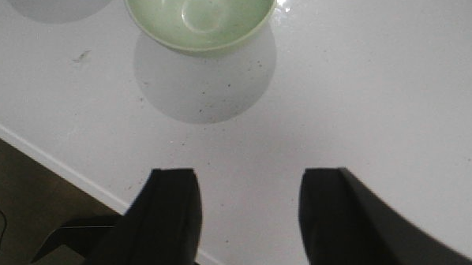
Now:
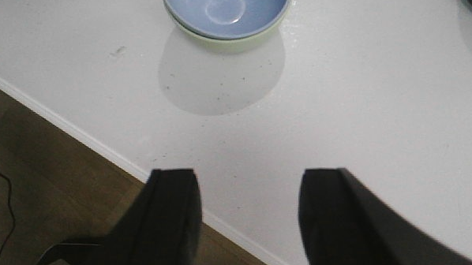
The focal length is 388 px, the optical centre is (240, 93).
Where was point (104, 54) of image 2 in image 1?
[66, 61]
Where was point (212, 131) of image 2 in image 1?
[194, 151]
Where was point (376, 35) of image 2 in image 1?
[384, 25]
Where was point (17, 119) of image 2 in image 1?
hidden
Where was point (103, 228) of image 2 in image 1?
[106, 208]
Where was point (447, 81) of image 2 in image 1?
[469, 80]
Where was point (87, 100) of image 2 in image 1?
[48, 119]
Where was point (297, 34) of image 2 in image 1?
[290, 27]
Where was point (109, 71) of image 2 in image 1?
[72, 82]
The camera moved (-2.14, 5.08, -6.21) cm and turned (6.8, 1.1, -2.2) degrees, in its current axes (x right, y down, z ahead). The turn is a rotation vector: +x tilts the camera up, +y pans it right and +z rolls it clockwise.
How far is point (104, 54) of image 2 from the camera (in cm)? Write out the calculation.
Same point in image 1: (66, 61)
Lens distortion: small
Without the rotation = (66, 61) rotated by (-6.8, -1.1, 2.2) degrees = (58, 100)
Parallax in x = 58 - 104 = -46 px
Pixels from centre = 58 - 240 = -182 px
Depth = (focal length · move right - pixels from centre · move ahead) / parallax = (388 · (-2.14) - (-182) · (-6.21)) / (-46) = (-830.32 - 1130.22) / (-46) = -1960.54 / (-46) = 42.6 cm
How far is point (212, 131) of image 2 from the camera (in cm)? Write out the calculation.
Same point in image 1: (194, 151)
Lens distortion: small
Without the rotation = (194, 151) rotated by (-6.8, -1.1, 2.2) degrees = (182, 197)
Parallax in y = 197 - 131 = 66 px
Pixels from centre = 197 - 93 = 104 px
Depth = (focal length · move down - pixels from centre · move ahead) / parallax = (388 · 5.08 - 104 · (-6.21)) / 66 = (1971.04 - (-645.84)) / 66 = 2616.88 / 66 = 39.6 cm
